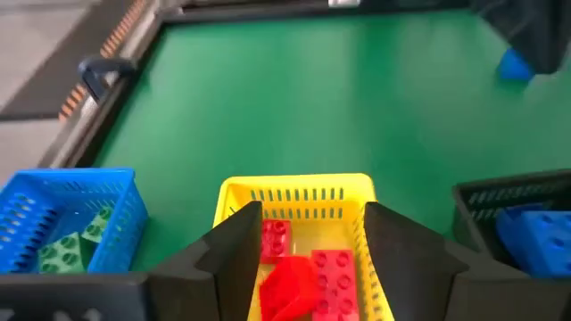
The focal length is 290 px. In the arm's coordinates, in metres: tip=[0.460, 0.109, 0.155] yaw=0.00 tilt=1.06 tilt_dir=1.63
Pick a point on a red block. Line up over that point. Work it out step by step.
Red block: at (337, 306)
Spot straight below the gripper: (323, 301)
Gap right in the picture ≈ 0.010 m
Gap up in the picture ≈ -0.003 m
Picture right, in the arm's axes = (cos(yaw), sin(yaw)) = (cos(0.00), sin(0.00)) = (1.000, 0.000)
Picture up, in the arm's axes = (-sin(yaw), cos(yaw)) = (0.000, 1.000)
Move = gap right × picture right + gap up × picture up = 0.010 × (1.000, 0.000) + (-0.003) × (0.000, 1.000) = (0.010, -0.003) m
Target = tip + move = (0.460, 0.109) + (0.010, -0.003) = (0.470, 0.106) m
Length of the move = √(0.010² + (-0.003)²) = 0.010 m
Lined up before moving (within 0.02 m)? 0.010 < 0.02, so yes
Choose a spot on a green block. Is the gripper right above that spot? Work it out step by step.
Green block: at (66, 254)
Spot straight below the gripper: (323, 301)
Gap right in the picture ≈ -0.208 m
Gap up in the picture ≈ 0.040 m
Picture right, in the arm's axes = (cos(yaw), sin(yaw)) = (cos(0.00), sin(0.00)) = (1.000, 0.000)
Picture up, in the arm's axes = (-sin(yaw), cos(yaw)) = (0.000, 1.000)
Move = gap right × picture right + gap up × picture up = -0.208 × (1.000, 0.000) + 0.040 × (0.000, 1.000) = (-0.208, 0.040) m
Target = tip + move = (0.460, 0.109) + (-0.208, 0.040) = (0.252, 0.149) m
Length of the move = √((-0.208)² + 0.040²) = 0.212 m
Lined up (within 0.02 m)? 0.212 ≥ 0.02, so no
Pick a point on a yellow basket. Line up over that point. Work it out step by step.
Yellow basket: at (319, 201)
Spot straight below the gripper: (323, 301)
Gap right in the picture ≈ 0.003 m
Gap up in the picture ≈ 0.071 m
Picture right, in the arm's axes = (cos(yaw), sin(yaw)) = (cos(0.00), sin(0.00)) = (1.000, 0.000)
Picture up, in the arm's axes = (-sin(yaw), cos(yaw)) = (0.000, 1.000)
Move = gap right × picture right + gap up × picture up = 0.003 × (1.000, 0.000) + 0.071 × (0.000, 1.000) = (0.003, 0.071) m
Target = tip + move = (0.460, 0.109) + (0.003, 0.071) = (0.463, 0.180) m
Length of the move = √(0.003² + 0.071²) = 0.071 m
Lined up before moving (within 0.02 m)? 0.071 ≥ 0.02, so no
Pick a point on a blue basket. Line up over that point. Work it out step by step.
Blue basket: at (52, 199)
Spot straight below the gripper: (323, 301)
Gap right in the picture ≈ -0.252 m
Gap up in the picture ≈ 0.096 m
Picture right, in the arm's axes = (cos(yaw), sin(yaw)) = (cos(0.00), sin(0.00)) = (1.000, 0.000)
Picture up, in the arm's axes = (-sin(yaw), cos(yaw)) = (0.000, 1.000)
Move = gap right × picture right + gap up × picture up = -0.252 × (1.000, 0.000) + 0.096 × (0.000, 1.000) = (-0.252, 0.096) m
Target = tip + move = (0.460, 0.109) + (-0.252, 0.096) = (0.208, 0.205) m
Length of the move = √((-0.252)² + 0.096²) = 0.270 m
Lined up before moving (within 0.02 m)? 0.270 ≥ 0.02, so no
